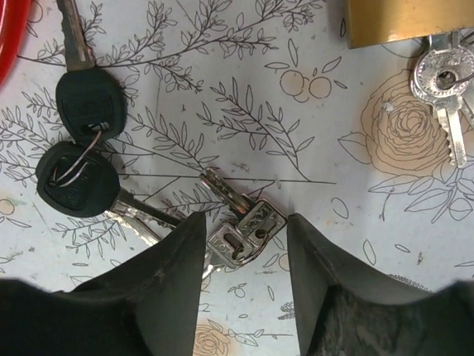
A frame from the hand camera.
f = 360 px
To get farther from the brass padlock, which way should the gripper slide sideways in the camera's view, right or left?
Left
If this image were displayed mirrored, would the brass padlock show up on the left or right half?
Left
